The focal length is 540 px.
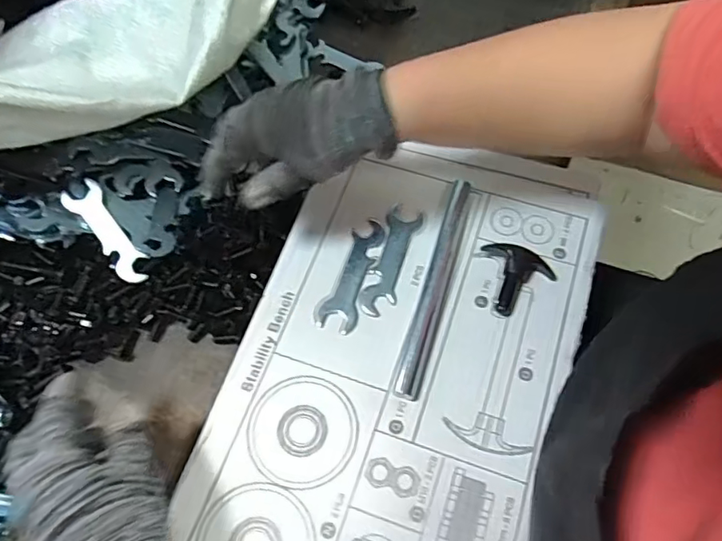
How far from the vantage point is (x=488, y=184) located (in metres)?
0.43

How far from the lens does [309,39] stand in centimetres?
56.7

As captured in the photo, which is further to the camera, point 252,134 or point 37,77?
point 37,77

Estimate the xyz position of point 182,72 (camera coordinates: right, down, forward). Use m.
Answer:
(-0.138, -0.155, 0.429)

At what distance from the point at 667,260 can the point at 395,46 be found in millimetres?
1006

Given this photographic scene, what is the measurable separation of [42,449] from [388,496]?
0.658 feet

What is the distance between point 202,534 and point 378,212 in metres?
0.26

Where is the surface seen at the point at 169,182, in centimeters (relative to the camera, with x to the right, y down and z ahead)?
(-16.1, -7.4, 46.5)

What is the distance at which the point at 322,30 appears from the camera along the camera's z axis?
0.56 meters

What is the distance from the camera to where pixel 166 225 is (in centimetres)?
44.3

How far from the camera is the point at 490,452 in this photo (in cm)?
35.6

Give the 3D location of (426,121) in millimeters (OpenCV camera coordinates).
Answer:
(41, -93, 334)

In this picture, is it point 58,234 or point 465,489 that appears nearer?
point 465,489

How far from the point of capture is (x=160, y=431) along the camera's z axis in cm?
40.6

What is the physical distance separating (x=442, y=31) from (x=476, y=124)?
27.8 centimetres

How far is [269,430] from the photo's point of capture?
1.223 feet

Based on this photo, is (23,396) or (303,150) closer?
(303,150)

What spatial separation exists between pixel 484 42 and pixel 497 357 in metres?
0.21

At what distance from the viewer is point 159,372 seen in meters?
0.42

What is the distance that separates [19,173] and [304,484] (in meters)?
0.33

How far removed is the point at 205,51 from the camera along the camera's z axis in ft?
1.28
